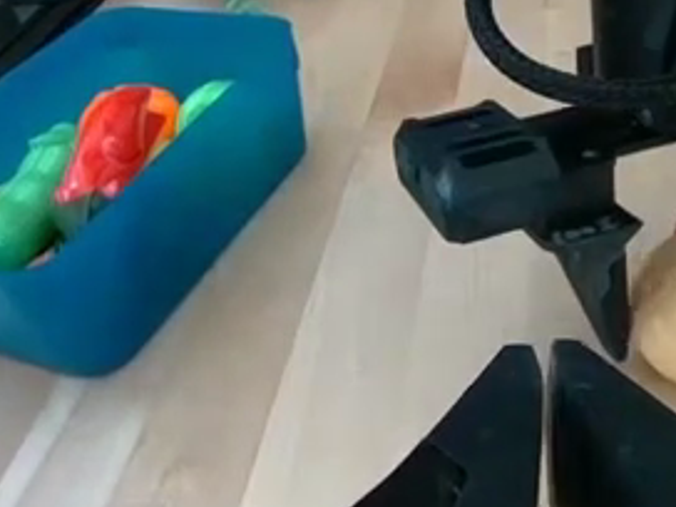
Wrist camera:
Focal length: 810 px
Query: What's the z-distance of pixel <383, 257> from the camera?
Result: 13.9 in
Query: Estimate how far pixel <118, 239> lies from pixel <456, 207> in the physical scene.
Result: 6.0 in
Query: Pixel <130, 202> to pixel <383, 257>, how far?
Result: 4.2 in
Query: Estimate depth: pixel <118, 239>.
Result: 12.3 in
